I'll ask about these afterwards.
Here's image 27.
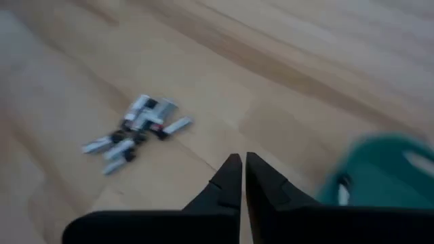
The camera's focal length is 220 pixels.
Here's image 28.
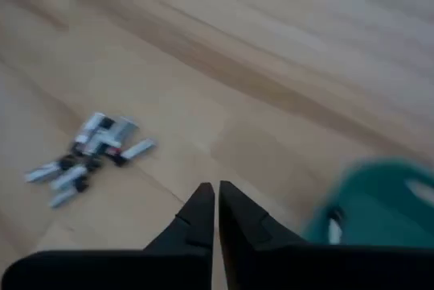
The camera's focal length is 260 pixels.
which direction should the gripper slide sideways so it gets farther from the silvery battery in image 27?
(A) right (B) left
(A) right
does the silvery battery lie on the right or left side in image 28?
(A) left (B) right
(A) left
